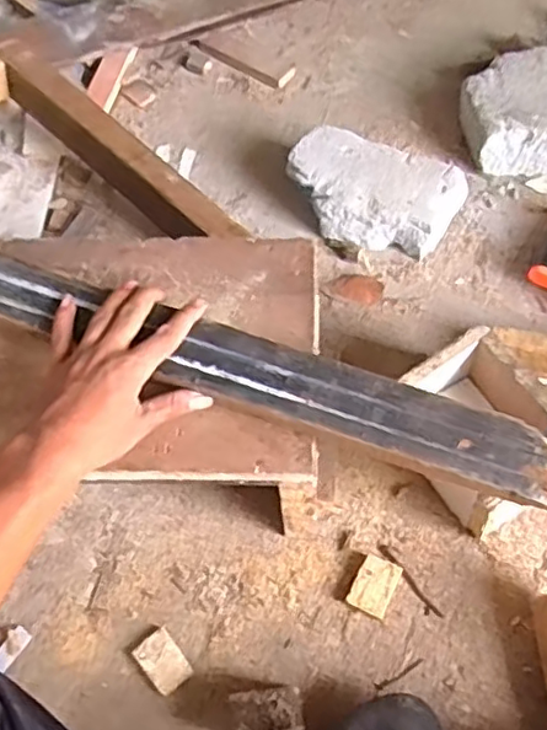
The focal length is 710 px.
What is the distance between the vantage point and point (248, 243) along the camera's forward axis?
648 mm

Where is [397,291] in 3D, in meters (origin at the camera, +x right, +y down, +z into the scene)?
(0.151, -0.088, 0.862)

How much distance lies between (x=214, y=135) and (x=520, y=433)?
66.6 centimetres

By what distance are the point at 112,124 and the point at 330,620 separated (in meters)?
0.63

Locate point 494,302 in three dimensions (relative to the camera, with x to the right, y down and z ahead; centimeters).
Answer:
(26.6, -7.4, 84.7)

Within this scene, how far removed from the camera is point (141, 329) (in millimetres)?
563

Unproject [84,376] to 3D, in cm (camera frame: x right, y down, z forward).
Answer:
(-13.5, 0.9, 51.5)

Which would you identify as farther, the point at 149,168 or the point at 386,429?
the point at 149,168

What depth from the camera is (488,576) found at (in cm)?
70.4

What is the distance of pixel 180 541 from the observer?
745mm

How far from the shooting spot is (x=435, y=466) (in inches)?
20.57

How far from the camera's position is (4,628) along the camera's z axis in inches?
28.31

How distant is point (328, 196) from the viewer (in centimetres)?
86.5

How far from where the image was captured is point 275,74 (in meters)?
1.03

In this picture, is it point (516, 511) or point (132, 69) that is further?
point (132, 69)

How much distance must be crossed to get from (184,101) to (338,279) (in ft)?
1.22

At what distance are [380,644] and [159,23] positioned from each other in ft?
2.91

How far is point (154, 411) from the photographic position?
54.3 cm

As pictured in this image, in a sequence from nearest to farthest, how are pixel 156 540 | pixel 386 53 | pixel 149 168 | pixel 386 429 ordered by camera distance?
1. pixel 386 429
2. pixel 156 540
3. pixel 149 168
4. pixel 386 53

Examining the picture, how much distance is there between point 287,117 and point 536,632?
2.417ft

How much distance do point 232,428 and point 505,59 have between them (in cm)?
67.7

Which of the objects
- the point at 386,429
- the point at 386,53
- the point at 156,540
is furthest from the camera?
the point at 386,53

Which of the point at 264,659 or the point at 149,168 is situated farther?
the point at 149,168
